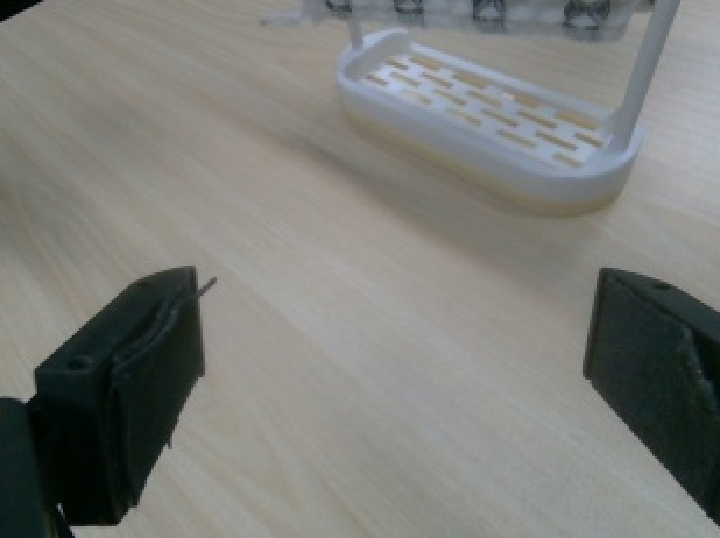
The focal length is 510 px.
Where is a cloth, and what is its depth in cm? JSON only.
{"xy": [581, 8], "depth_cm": 17.5}
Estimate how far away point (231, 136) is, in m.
0.30
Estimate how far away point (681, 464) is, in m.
0.07
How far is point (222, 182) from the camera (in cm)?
27.7
